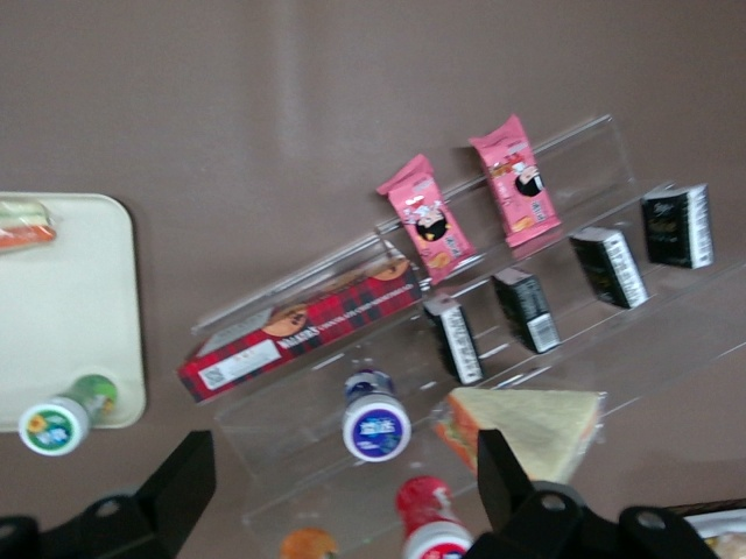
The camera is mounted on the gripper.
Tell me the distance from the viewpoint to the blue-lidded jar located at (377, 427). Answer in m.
0.373 meters from the camera.
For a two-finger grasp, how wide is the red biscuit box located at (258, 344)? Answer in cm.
I'd say 5.0 centimeters.
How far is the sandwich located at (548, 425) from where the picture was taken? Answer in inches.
Roughly 13.9 inches from the viewpoint.
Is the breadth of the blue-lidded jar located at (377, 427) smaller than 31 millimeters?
no
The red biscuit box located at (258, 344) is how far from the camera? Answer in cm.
Looks like 41.3 centimeters.
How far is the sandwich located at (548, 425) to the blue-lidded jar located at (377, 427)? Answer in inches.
roughly 5.4 inches
